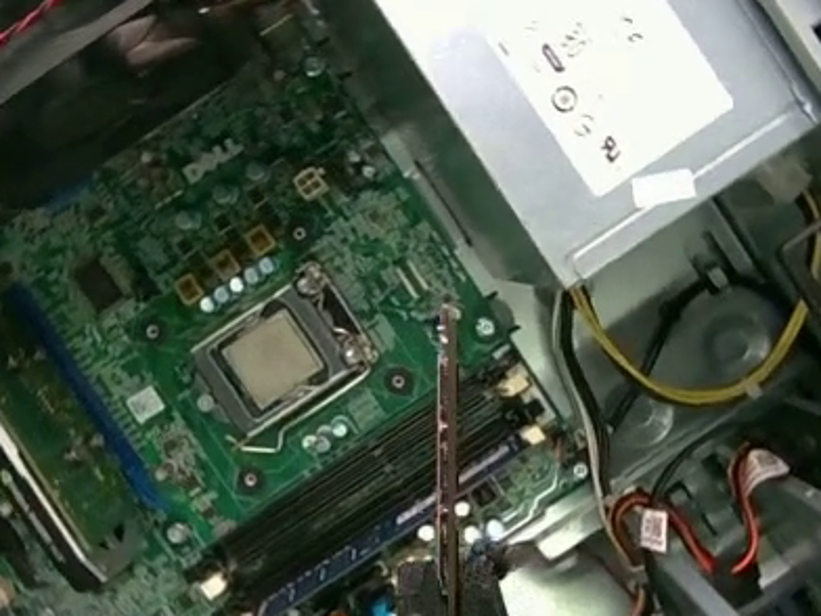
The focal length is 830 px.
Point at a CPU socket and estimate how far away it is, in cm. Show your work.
Location: (287, 355)
Edge pixels: (216, 400), (348, 312)
Size in the image = √((348 - 216)² + (400 - 312)²) = 159 px
Real size ≈ 6.6 cm
Depth = focal length × real size / size in the image = 830 × 6.6 / 159 = 34.5 cm
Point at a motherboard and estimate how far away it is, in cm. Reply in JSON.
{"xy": [153, 386], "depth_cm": 35.2}
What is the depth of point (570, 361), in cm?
34.8
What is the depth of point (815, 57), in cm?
20.0
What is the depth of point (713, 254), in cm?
36.2
